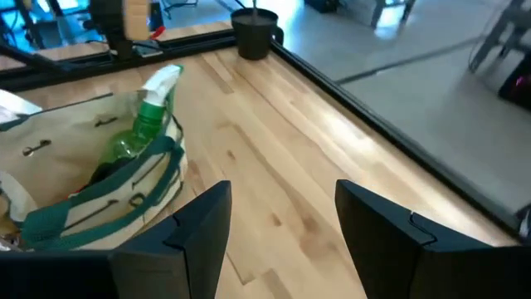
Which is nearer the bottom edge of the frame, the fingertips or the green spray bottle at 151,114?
The fingertips are closer to the bottom edge than the green spray bottle at 151,114.
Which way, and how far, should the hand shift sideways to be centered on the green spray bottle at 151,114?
6.0 in to the left.
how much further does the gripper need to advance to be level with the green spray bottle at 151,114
Roughly 9.1 in ahead of the tips.
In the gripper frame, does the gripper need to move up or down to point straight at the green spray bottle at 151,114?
Go down.
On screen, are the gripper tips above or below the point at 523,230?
The gripper tips appear above the point at 523,230 in the picture.
